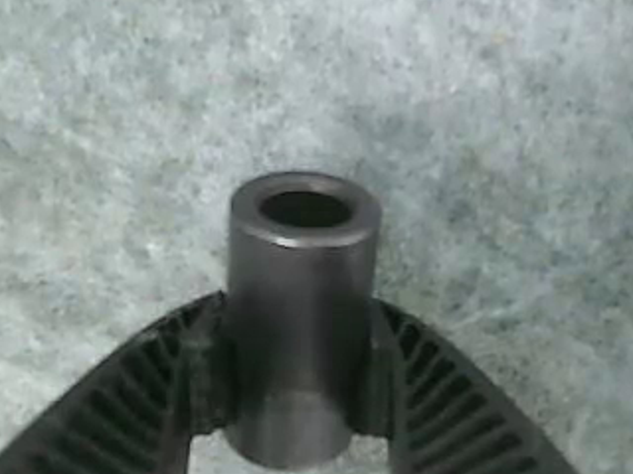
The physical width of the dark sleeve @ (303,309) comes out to 1.9 centimeters.
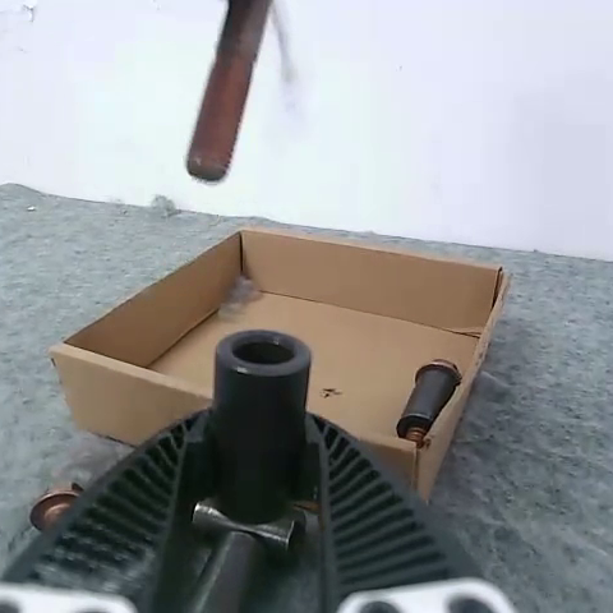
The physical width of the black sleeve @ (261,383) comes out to 1.9 centimeters.
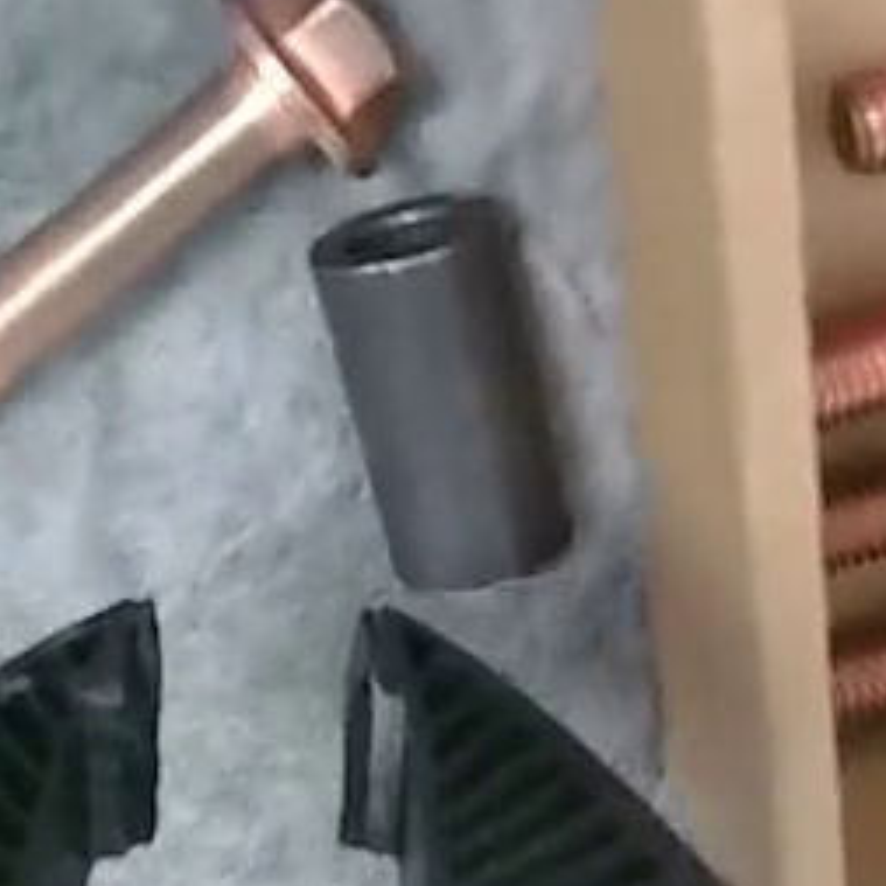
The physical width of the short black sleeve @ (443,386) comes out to 1.8 centimeters.
